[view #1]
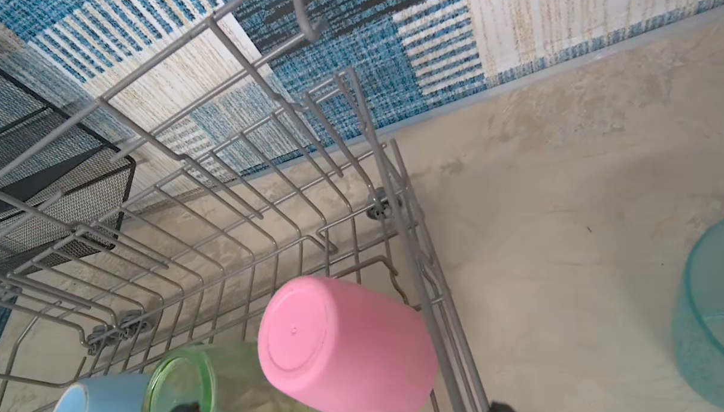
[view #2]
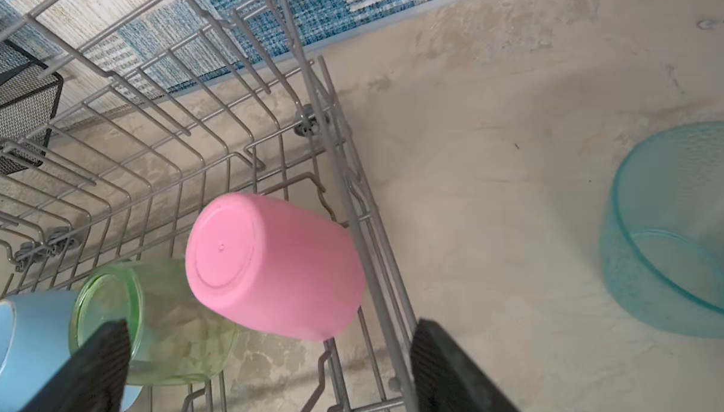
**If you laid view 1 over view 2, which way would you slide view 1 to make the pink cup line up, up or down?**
Up.

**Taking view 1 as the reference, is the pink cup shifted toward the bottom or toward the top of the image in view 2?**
Toward the top.

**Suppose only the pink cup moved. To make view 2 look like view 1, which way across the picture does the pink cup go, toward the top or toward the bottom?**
Toward the bottom.

